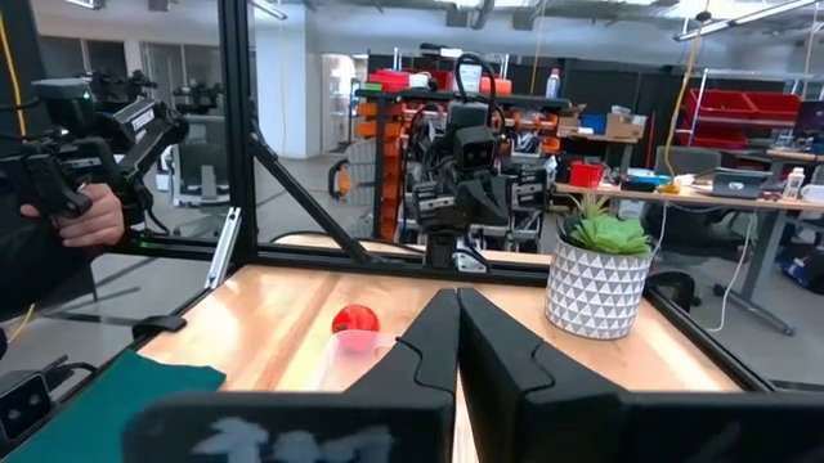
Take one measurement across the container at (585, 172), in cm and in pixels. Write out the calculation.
Physical size ≈ 17.0 cm
Opposite edges: (570, 172), (602, 177)
Apparent size = √((602 − 570)² + (177 − 172)²) = 32 px
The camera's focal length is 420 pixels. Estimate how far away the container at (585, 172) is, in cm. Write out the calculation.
Distance from the camera = focal length × physical size ÷ apparent size = 420 × 17.0 ÷ 32 = 223.1 cm
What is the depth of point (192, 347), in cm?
50.9
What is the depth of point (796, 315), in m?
2.651
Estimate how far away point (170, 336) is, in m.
0.531
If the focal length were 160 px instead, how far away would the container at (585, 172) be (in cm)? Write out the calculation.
Distance from the camera = focal length × physical size ÷ apparent size = 160 × 17.0 ÷ 32 = 85.0 cm
